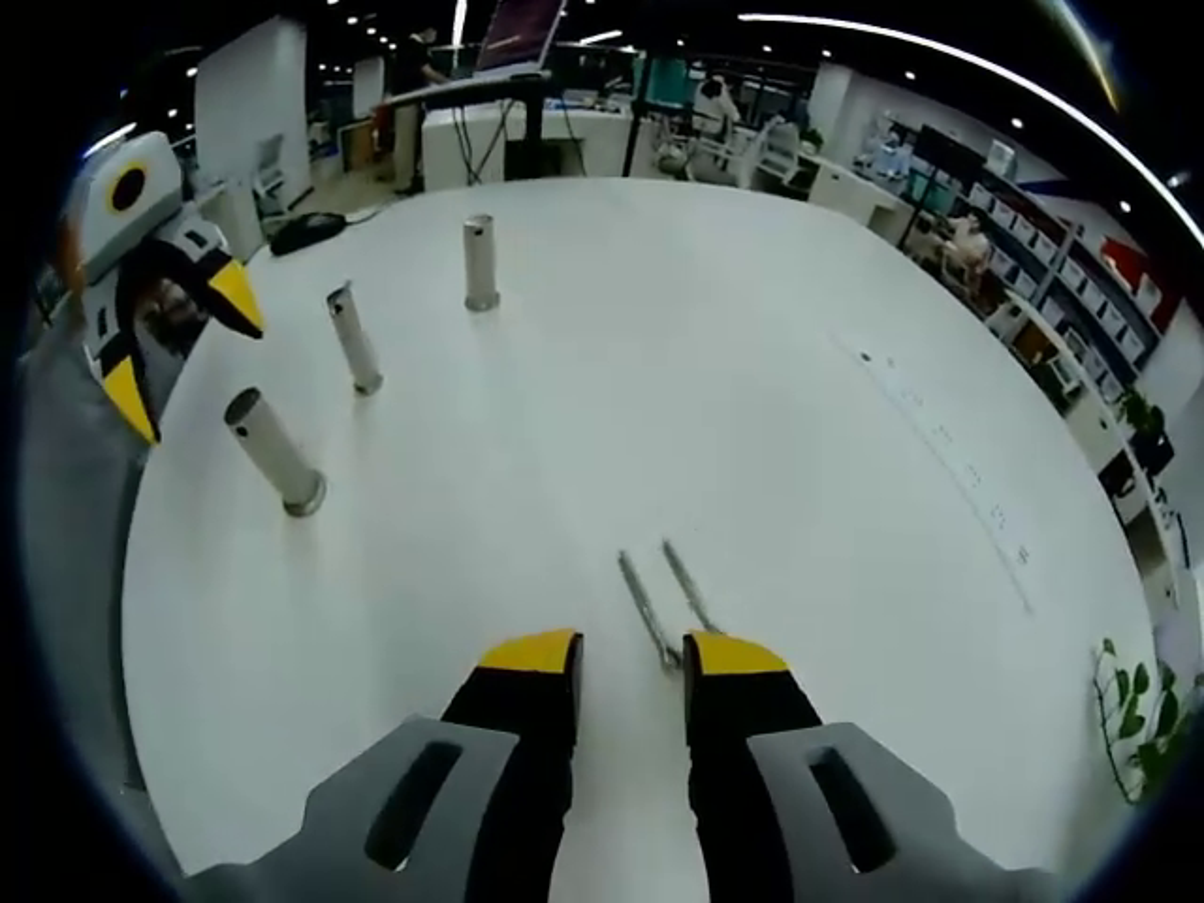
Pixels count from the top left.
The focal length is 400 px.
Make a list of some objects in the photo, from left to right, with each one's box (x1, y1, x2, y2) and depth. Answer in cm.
white cylinder: [327, 280, 382, 395]; 16.8 cm
white cylinder: [463, 214, 500, 312]; 23.8 cm
silver metal screw: [619, 551, 683, 672]; 13.4 cm
silver metal screw: [662, 538, 722, 634]; 14.9 cm
white office chair: [687, 128, 768, 190]; 181.8 cm
white office chair: [756, 117, 801, 184]; 249.4 cm

